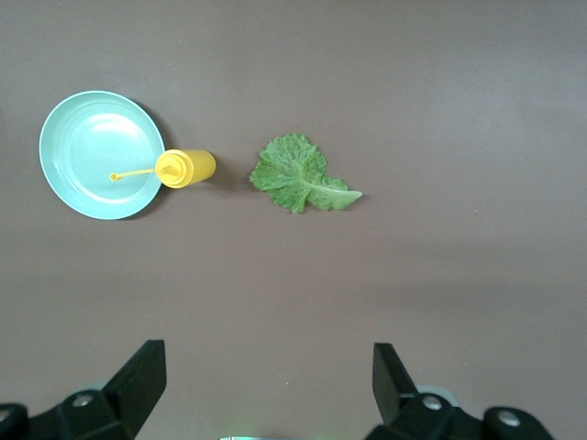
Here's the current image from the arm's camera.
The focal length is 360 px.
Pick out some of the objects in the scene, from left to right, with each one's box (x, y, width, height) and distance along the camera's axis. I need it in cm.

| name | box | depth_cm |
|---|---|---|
| turquoise plate | [39, 91, 125, 129] | 56.5 |
| yellow squeeze bottle | [155, 149, 61, 40] | 42.9 |
| green lettuce leaf | [249, 134, 113, 80] | 56.1 |

